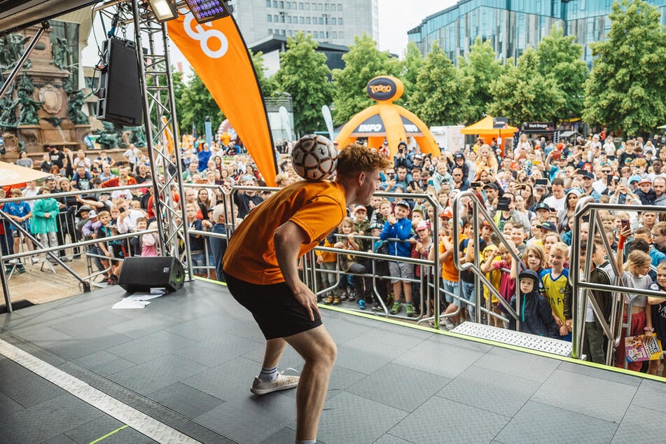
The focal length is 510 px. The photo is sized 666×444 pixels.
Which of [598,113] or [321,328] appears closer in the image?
[321,328]

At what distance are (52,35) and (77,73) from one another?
8.55 ft

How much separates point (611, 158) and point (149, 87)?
15.4 metres

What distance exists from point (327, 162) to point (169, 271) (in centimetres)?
396

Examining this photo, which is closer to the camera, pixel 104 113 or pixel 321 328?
pixel 321 328

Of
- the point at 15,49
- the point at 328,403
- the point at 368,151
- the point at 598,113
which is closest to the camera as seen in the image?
the point at 368,151

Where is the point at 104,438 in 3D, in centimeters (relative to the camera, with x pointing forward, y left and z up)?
(316, 143, -135)

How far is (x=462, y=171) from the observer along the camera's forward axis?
38.3 feet

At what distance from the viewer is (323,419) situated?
10.7ft

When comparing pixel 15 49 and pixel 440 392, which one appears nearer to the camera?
pixel 440 392

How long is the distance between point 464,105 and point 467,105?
69 cm

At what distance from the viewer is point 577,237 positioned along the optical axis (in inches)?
149

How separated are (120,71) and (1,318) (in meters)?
3.01

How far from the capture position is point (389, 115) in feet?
72.9

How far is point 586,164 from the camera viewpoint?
14305 mm

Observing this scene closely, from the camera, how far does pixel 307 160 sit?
107 inches

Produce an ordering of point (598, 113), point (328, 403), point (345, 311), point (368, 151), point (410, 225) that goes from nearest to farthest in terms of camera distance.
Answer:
1. point (368, 151)
2. point (328, 403)
3. point (345, 311)
4. point (410, 225)
5. point (598, 113)

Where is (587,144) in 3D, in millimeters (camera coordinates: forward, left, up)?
(19469, -9797, 2974)

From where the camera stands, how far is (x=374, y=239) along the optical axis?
23.1 feet

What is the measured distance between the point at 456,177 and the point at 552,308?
609 cm

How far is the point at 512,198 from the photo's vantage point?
819 cm

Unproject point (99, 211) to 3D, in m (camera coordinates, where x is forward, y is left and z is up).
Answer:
(9.83, 4.54, 0.20)

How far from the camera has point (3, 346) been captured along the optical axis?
15.6ft
